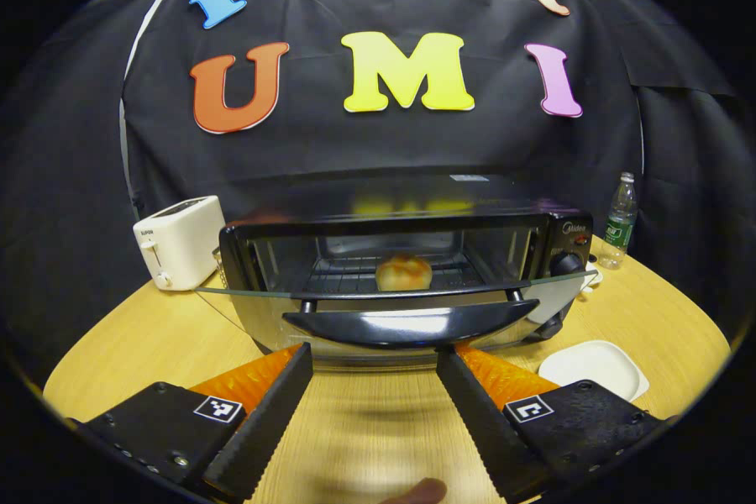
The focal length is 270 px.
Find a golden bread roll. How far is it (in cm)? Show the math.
Position in the image: (404, 272)
Edges: (375, 273), (432, 273)
Size in pixels = 432 − 375 = 57 px
True size ≈ 6.2 cm
Distance = focal length × true size ÷ size in pixels = 270 × 6.2 ÷ 57 = 29.4 cm
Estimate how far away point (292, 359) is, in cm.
11.6
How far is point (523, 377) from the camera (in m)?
0.088
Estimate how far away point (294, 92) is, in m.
0.551
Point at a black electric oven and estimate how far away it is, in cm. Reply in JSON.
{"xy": [569, 238], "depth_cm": 18.1}
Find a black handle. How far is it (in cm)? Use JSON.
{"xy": [410, 324], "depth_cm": 11.2}
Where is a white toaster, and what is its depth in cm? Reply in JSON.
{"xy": [179, 242], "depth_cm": 36.4}
